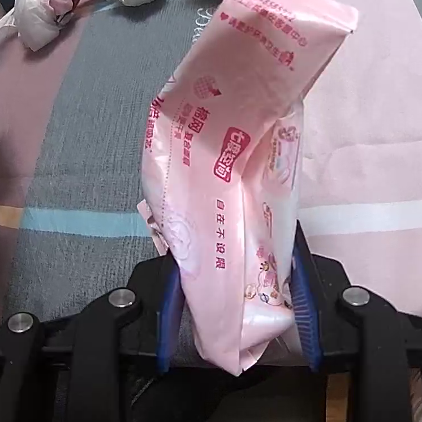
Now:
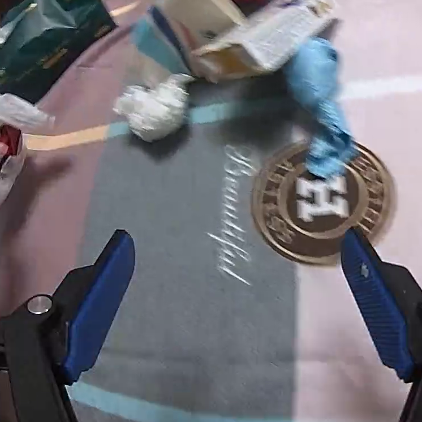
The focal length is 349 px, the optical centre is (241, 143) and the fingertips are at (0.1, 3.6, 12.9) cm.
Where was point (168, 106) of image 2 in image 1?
out of view
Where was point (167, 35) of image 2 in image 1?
out of view
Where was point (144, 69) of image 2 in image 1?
out of view
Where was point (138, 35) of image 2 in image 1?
out of view
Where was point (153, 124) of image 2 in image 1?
out of view
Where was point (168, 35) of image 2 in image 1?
out of view
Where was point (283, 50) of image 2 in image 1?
out of view
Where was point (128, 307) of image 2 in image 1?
[98, 132]
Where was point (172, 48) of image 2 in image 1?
out of view
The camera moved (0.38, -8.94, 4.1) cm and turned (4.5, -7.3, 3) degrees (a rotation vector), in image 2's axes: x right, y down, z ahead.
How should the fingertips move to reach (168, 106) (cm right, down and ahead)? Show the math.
Match in image 1: out of view, so can't triangulate
Depth ≈ 23.8 cm
Right of the camera = (x - centre x) × depth / focal length = (168 - 241) × 23.8 / 349 = -5.0 cm
Down from the camera = (y - centre y) × depth / focal length = (106 - 143) × 23.8 / 349 = -2.5 cm
From the fingertips = (right, down, depth) - fingertips = (-5.0, -2.5, 23.8) - (0.1, 3.6, 12.9) = (-5.1, -6.1, 10.9) cm
Between the fingers? no
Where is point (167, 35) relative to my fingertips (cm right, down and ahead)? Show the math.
Match in image 1: out of view, so can't triangulate
Depth ≈ 23.7 cm
Right of the camera ≈ -5.3 cm
Down from the camera ≈ -7.7 cm
From the fingertips = (right, down, depth) - fingertips = (-5.3, -7.7, 23.7) - (0.1, 3.6, 12.9) = (-5.4, -11.3, 10.8) cm
Between the fingers? no
